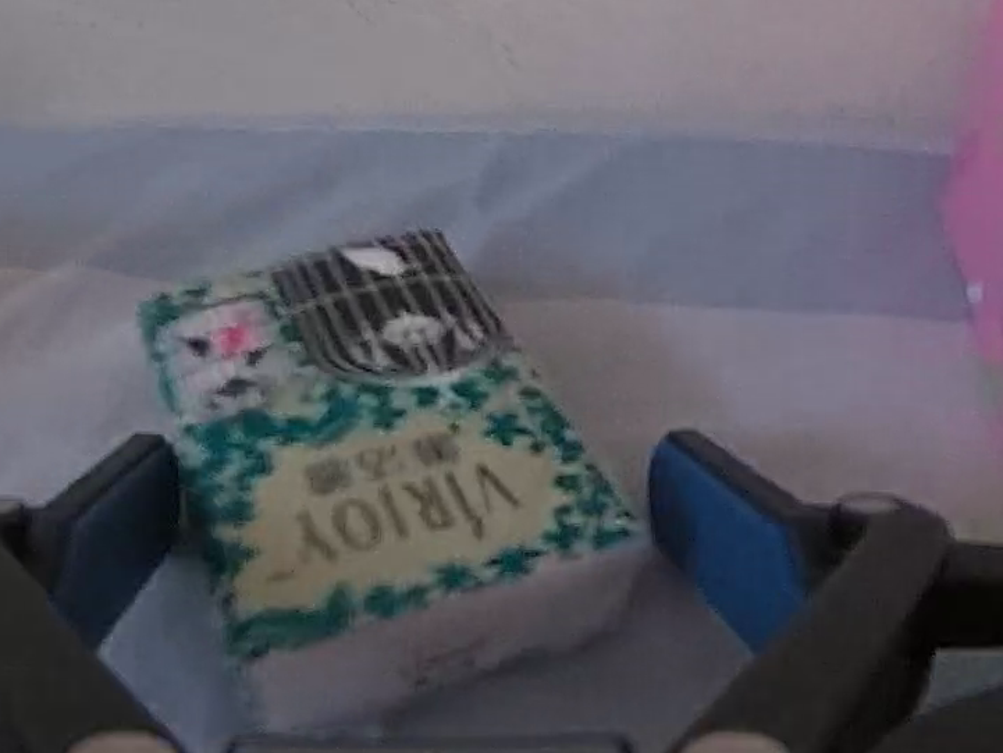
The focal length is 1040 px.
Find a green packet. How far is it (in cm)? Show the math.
Position in the image: (398, 507)
Edge pixels: (194, 525), (567, 418)
Span in the image = √((567 - 194)² + (525 - 418)²) = 388 px
Real span ≈ 4.7 cm
Distance from the camera = focal length × real span / span in the image = 1040 × 4.7 / 388 = 12.6 cm
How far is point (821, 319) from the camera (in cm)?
18.2
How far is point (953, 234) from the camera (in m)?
0.200
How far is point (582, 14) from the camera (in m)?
0.231
